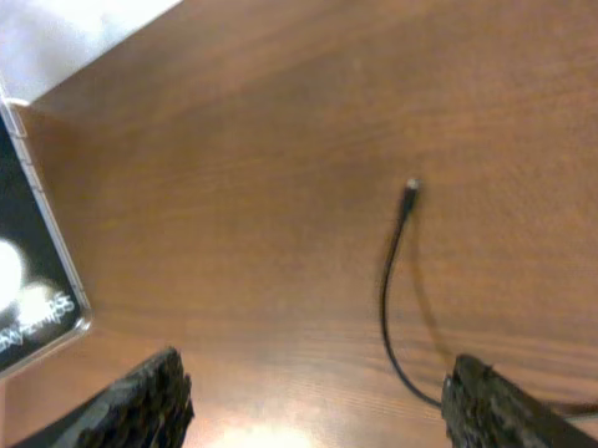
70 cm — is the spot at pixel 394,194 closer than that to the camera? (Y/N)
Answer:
Y.
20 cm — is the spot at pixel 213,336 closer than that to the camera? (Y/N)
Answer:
N.
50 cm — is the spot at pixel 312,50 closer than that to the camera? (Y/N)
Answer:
Y.
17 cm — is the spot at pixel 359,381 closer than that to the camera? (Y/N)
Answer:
N.
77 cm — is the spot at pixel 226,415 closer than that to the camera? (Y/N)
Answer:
Y.
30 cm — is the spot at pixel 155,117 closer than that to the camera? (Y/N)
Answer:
N.
